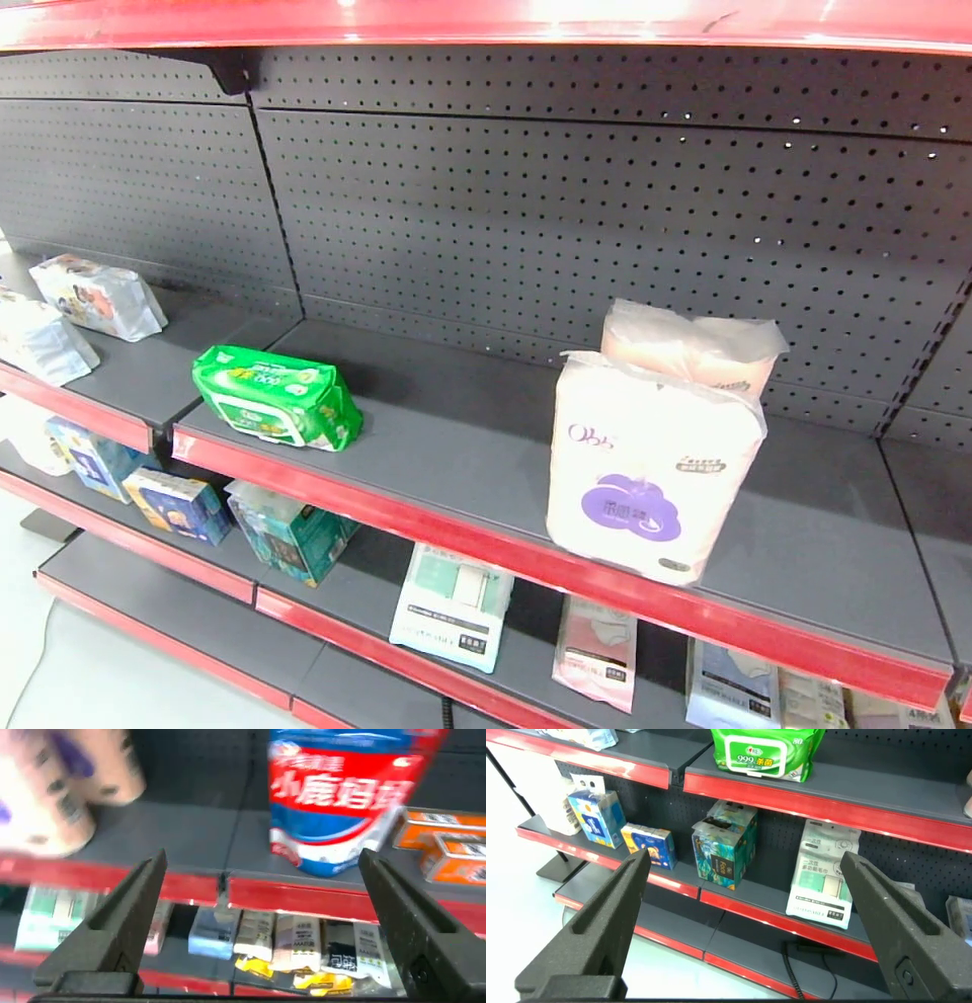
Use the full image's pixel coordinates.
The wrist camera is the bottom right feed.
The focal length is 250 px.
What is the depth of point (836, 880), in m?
0.695
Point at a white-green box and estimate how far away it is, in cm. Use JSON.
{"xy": [825, 874], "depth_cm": 70.3}
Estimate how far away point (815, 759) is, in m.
0.541
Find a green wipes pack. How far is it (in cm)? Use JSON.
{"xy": [767, 751], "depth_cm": 43.2}
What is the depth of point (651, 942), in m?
1.078
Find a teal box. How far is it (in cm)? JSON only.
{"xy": [725, 843], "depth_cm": 64.6}
